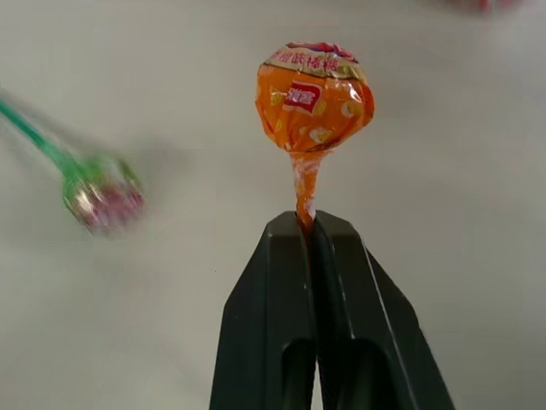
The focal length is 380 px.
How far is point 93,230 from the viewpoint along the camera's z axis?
0.514ft

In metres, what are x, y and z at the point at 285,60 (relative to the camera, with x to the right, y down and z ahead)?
(0.003, -0.036, 0.095)

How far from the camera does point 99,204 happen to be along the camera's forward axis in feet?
0.505

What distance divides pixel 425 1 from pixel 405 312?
0.239m

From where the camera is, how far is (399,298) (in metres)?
0.067

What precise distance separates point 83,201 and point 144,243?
0.029 meters

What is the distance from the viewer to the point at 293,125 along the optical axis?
0.294ft

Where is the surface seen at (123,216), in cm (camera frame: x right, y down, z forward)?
(-6.2, 0.5, 15.8)

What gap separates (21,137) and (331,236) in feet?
0.507

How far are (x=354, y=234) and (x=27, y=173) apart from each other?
14.8 centimetres

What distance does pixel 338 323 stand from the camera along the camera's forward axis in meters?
0.063

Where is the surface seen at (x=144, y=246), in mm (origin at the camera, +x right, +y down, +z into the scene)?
(-52, 17, 156)

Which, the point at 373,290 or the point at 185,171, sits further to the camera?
the point at 185,171

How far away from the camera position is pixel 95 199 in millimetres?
154

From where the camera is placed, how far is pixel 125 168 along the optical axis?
0.551 feet

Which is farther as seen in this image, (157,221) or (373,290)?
(157,221)

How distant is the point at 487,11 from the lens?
0.792ft

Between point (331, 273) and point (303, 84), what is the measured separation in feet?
0.149

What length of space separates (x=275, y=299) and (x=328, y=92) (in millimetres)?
50

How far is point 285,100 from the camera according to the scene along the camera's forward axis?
0.090m
